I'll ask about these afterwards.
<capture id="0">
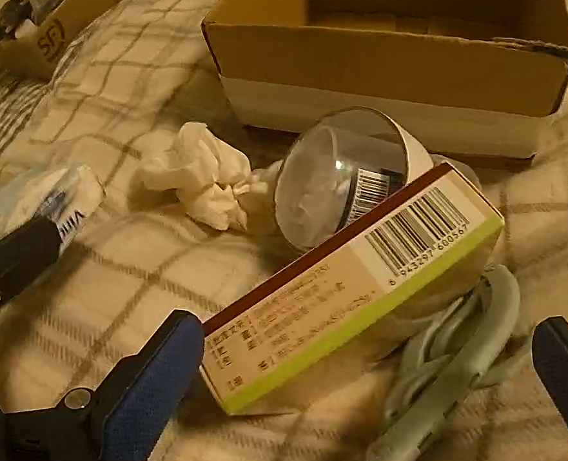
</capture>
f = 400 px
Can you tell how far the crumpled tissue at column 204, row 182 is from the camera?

The camera is 23.0 centimetres from the crumpled tissue at column 204, row 182.

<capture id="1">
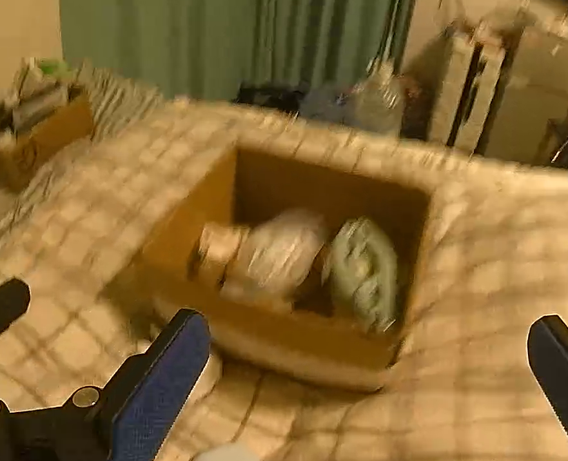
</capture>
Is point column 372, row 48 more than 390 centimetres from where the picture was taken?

no

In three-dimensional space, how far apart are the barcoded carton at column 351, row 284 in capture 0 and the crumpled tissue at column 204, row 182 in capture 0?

Best guess: 13.0 centimetres.

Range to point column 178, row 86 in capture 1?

Estimated at 159.7 centimetres.

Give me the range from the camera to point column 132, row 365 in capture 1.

Maybe 8.6 centimetres.

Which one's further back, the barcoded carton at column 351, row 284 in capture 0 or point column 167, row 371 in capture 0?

The barcoded carton at column 351, row 284 in capture 0.

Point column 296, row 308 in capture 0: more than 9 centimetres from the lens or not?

yes

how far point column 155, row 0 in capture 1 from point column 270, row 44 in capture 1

It comes to 117.4 centimetres.

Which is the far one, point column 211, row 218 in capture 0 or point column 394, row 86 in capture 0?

Point column 211, row 218 in capture 0 is more distant.

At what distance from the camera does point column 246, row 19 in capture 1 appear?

The camera is 206.3 centimetres from point column 246, row 19 in capture 1.

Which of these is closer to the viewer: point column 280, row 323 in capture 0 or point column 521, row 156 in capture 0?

Point column 280, row 323 in capture 0 is in front.

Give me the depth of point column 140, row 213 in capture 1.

Estimated at 44.6 centimetres.

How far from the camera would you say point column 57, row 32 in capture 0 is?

Looks like 46.1 centimetres.

